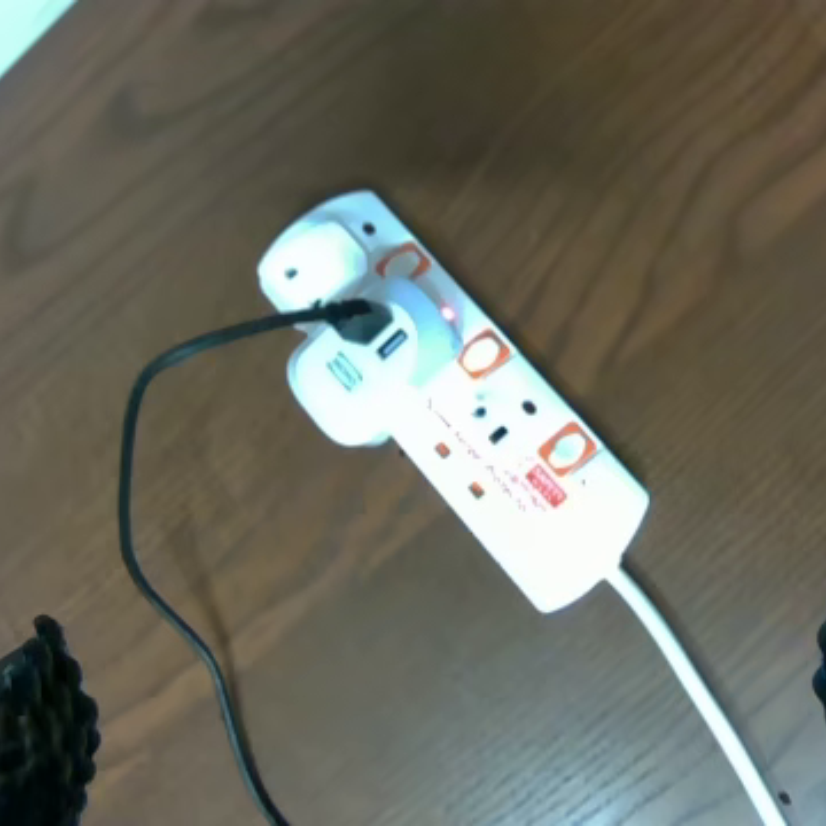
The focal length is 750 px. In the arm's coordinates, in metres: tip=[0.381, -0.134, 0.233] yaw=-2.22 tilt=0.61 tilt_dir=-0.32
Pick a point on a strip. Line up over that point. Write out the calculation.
Strip: at (494, 448)
Going straight down, the gripper lands at: (548, 572)
Gap right in the picture: about -0.022 m
Gap up in the picture: about 0.051 m
Picture right, in the arm's axes = (cos(yaw), sin(yaw)) = (cos(-2.22), sin(-2.22)) = (-0.605, -0.797)
Picture up, in the arm's axes = (-sin(yaw), cos(yaw)) = (0.797, -0.605)
Move = gap right * picture right + gap up * picture up = -0.022 * (-0.605, -0.797) + 0.051 * (0.797, -0.605) = (0.054, -0.013) m
Goal = tip + move = (0.381, -0.134) + (0.054, -0.013) = (0.435, -0.147) m
Length of the move = sqrt(0.054^2 + (-0.013)^2) = 0.056 m
Lined up already (within 0.02 m)? 0.056 >= 0.02, so no
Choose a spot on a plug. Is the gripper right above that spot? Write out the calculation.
Plug: at (340, 324)
Going straight down, the gripper lands at: (548, 572)
Gap right in the picture: about -0.077 m
Gap up in the picture: about 0.097 m
Picture right, in the arm's axes = (cos(yaw), sin(yaw)) = (cos(-2.22), sin(-2.22)) = (-0.605, -0.797)
Picture up, in the arm's axes = (-sin(yaw), cos(yaw)) = (0.797, -0.605)
Move = gap right * picture right + gap up * picture up = -0.077 * (-0.605, -0.797) + 0.097 * (0.797, -0.605) = (0.124, 0.003) m
Goal = tip + move = (0.381, -0.134) + (0.124, 0.003) = (0.505, -0.131) m
Length of the move = sqrt(0.124^2 + 0.003^2) = 0.124 m
Lined up (within 0.02 m)? 0.124 >= 0.02, so no
